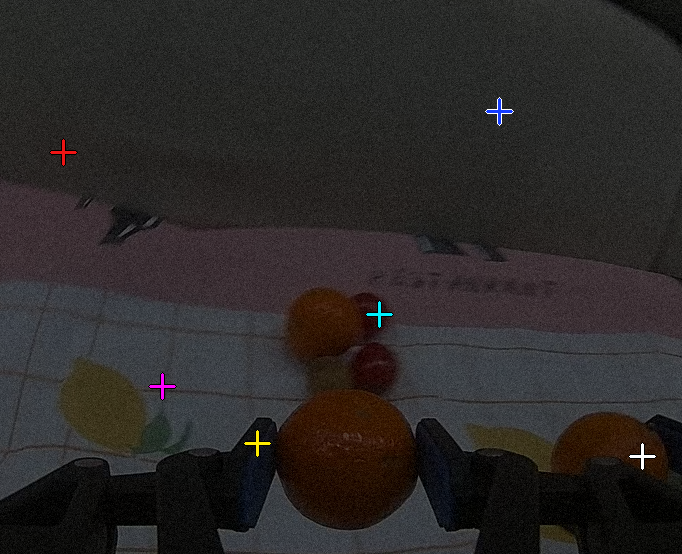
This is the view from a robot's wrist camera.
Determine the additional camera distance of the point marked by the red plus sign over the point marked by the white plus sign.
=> 25.2 centimeters
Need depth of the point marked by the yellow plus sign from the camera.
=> 12.2 centimeters
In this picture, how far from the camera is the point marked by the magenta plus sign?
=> 27.6 centimeters
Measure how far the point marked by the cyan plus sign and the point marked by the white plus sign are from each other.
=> 21.2 centimeters
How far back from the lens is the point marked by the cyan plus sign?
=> 33.6 centimeters
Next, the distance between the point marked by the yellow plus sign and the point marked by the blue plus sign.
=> 39.8 centimeters
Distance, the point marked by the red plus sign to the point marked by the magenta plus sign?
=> 24.4 centimeters
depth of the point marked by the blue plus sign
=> 43.4 centimeters
